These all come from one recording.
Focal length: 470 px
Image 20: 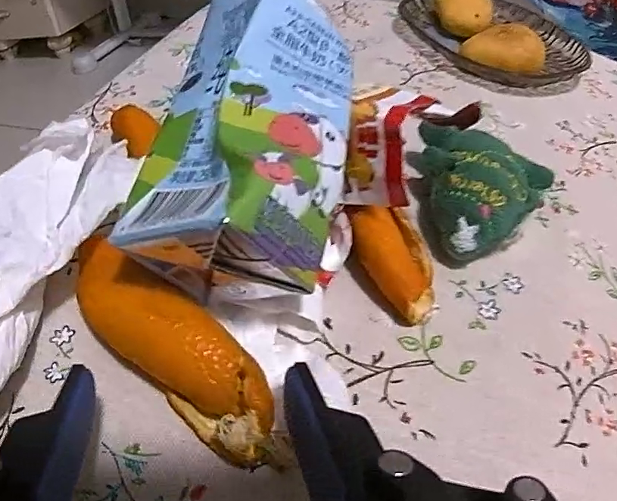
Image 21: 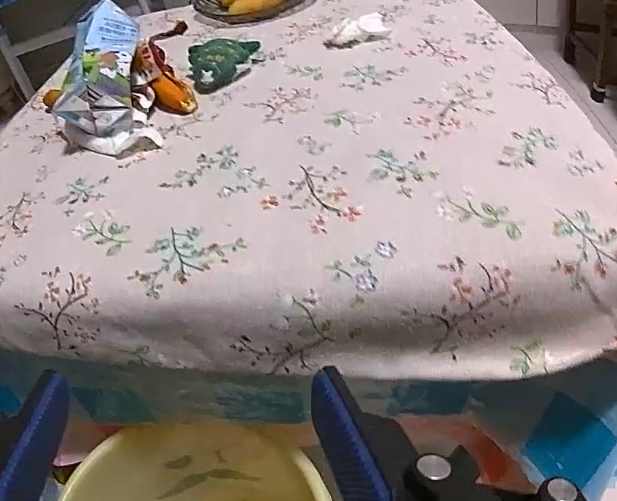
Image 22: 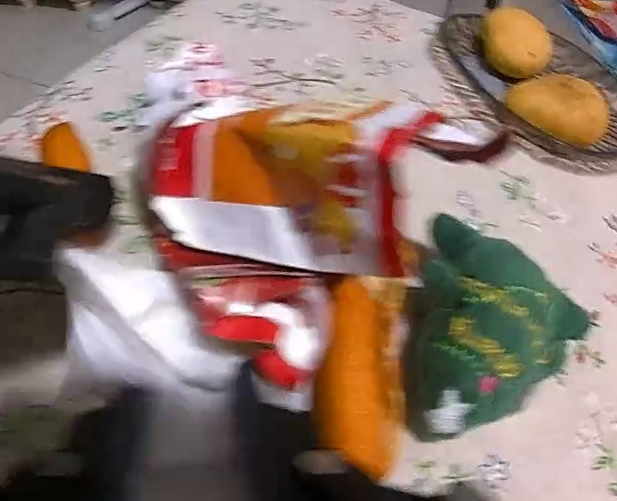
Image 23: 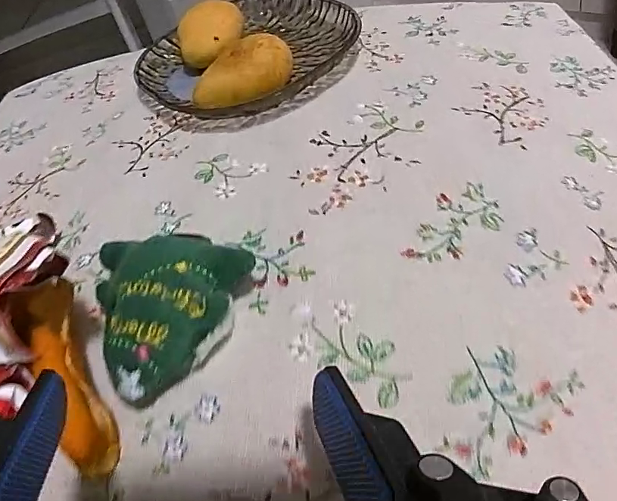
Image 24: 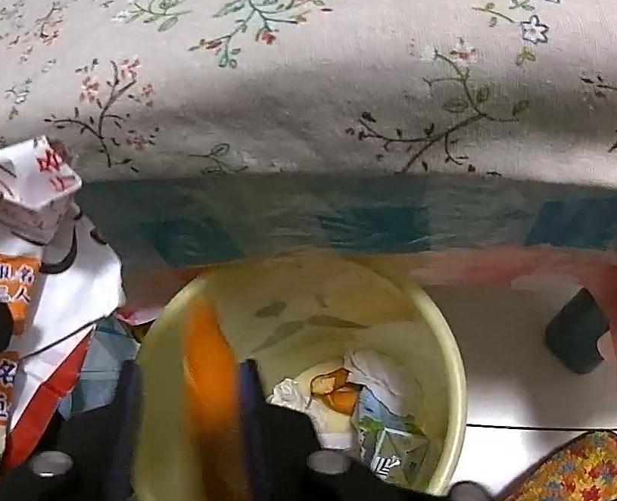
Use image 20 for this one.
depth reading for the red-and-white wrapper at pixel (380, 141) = 141 mm
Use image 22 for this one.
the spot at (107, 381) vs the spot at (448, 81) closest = the spot at (107, 381)
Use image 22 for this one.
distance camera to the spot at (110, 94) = 200 mm
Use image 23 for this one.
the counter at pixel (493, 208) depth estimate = 189 mm
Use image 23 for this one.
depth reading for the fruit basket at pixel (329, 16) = 296 mm
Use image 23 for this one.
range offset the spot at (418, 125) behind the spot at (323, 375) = 111 mm
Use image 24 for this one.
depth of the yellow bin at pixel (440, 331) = 256 mm
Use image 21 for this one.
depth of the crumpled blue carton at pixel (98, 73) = 278 mm
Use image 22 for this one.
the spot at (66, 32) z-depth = 1135 mm
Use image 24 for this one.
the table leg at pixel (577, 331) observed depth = 391 mm
